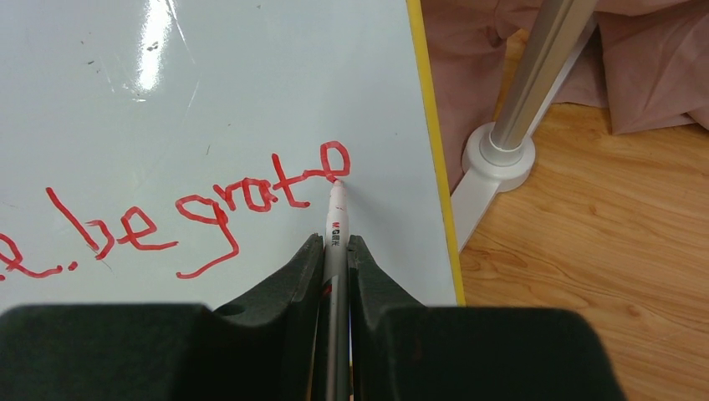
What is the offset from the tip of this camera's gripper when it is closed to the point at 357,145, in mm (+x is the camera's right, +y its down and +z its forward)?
(9, -46, 29)

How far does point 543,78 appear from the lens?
20.8 centimetres

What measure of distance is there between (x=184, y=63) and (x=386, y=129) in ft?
0.31

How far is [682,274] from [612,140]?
12.3 centimetres

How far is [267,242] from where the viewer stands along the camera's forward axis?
20.1 centimetres

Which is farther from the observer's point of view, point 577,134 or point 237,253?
point 577,134

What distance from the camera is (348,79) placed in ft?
0.54

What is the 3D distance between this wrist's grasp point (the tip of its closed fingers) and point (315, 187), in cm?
4.8

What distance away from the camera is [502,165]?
0.30 metres

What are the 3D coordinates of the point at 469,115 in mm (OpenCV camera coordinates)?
(111, -78, 337)

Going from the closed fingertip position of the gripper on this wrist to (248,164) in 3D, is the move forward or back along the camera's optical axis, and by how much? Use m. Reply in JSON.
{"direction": "forward", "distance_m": 0.029}

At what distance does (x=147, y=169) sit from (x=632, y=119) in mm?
370

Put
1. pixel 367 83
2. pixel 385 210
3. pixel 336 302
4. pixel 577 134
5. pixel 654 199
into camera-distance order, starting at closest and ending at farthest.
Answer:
1. pixel 336 302
2. pixel 367 83
3. pixel 385 210
4. pixel 654 199
5. pixel 577 134

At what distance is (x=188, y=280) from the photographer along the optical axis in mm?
208

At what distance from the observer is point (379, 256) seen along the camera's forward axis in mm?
210

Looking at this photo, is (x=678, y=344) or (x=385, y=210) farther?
(x=678, y=344)

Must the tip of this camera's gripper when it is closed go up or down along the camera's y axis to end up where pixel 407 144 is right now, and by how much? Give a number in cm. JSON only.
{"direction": "up", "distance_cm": 4.7}

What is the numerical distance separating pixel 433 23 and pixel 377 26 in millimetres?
160

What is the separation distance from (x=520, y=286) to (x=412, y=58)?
0.703 feet

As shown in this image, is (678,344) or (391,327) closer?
(391,327)

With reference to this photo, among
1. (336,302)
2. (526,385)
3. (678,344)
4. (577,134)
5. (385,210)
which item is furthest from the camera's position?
(577,134)

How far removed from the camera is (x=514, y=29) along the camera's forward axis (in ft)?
1.04

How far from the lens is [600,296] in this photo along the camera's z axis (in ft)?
0.91

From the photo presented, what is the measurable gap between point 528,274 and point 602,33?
0.23 metres

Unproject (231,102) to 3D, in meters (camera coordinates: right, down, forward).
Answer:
(-0.055, -0.044, 0.163)

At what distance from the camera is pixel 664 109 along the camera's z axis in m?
0.28

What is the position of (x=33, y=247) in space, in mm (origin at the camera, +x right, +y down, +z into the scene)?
(-167, 26, 188)
